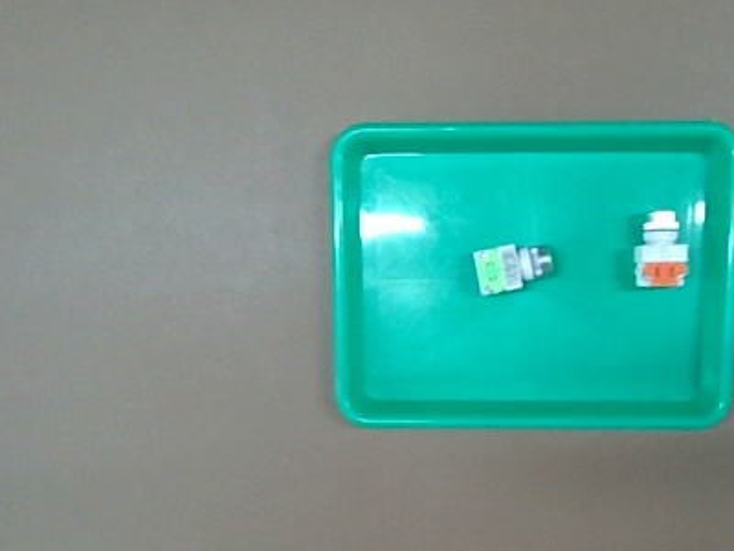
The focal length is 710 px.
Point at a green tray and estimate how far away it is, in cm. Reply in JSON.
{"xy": [421, 368], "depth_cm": 63.1}
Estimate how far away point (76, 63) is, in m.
0.604
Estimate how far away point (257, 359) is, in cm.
63.4
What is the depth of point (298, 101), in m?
0.604
